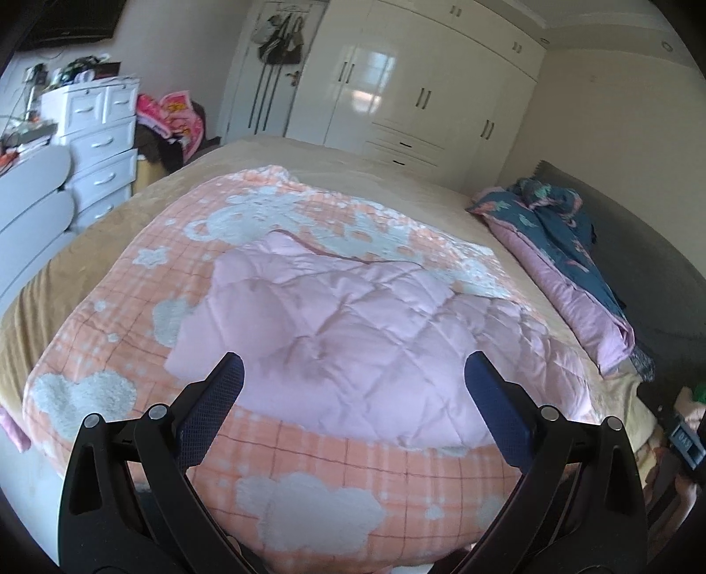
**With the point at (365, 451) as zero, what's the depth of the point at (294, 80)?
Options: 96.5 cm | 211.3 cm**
211.3 cm

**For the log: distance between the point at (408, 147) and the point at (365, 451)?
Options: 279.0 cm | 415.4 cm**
279.0 cm

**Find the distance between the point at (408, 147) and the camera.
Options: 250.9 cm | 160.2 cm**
250.9 cm

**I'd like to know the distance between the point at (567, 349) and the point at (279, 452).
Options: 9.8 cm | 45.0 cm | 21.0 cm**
45.0 cm

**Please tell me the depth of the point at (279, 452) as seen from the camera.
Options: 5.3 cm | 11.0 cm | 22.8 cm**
22.8 cm

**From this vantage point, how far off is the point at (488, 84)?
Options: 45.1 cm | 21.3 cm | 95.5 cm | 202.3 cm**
202.3 cm

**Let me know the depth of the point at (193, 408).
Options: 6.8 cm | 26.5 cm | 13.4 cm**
6.8 cm

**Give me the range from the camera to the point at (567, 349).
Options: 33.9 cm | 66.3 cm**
33.9 cm

